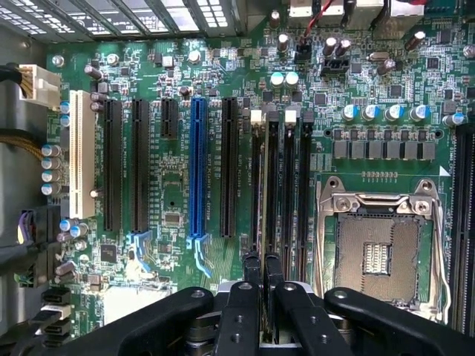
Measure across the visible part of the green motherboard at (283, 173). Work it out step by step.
Real span: about 23.5 cm
Edge pixels: (95, 181), (452, 167)
Apparent span = sqrt((452 - 95)^2 + (181 - 167)^2) = 357 px
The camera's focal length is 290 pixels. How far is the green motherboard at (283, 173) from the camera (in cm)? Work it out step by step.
Depth = focal length * real span / apparent span = 290 * 23.5 / 357 = 19.1 cm
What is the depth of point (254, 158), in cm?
19.0
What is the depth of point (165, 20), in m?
0.177
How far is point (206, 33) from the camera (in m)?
0.191
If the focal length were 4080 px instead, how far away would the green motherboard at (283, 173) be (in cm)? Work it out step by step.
Depth = focal length * real span / apparent span = 4080 * 23.5 / 357 = 268.6 cm
